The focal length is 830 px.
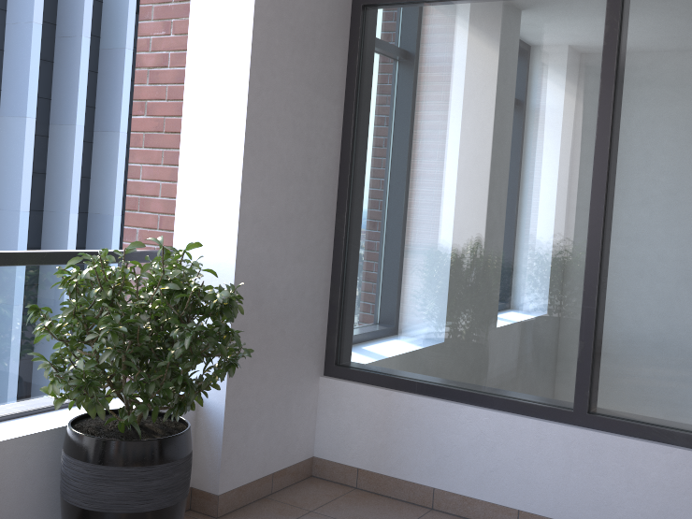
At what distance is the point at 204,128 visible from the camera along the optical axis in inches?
139

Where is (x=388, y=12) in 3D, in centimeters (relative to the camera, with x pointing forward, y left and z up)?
(399, -21, 120)

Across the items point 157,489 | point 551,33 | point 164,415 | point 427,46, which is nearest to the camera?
point 157,489

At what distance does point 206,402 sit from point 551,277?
1579 millimetres

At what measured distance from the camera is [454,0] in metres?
3.82

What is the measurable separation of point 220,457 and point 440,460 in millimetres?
1013

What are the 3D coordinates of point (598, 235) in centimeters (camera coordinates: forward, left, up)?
(349, -106, 10)

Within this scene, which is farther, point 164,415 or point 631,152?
point 631,152

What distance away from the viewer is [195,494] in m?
3.58

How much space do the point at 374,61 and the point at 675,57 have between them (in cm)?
139

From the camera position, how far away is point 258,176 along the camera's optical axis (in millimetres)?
3540

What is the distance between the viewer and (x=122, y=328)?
2.52m

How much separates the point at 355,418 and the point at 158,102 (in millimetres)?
1757

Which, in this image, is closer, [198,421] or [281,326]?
[198,421]

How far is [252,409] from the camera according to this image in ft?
12.1

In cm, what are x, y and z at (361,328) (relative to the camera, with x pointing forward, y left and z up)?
(409, -8, -34)

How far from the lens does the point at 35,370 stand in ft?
10.0

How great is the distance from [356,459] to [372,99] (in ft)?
5.75

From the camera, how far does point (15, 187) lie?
194 feet

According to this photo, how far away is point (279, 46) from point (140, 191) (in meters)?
0.90

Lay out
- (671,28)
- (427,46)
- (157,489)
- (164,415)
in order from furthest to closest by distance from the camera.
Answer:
(427,46) > (671,28) > (164,415) > (157,489)

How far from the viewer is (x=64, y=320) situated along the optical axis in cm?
290
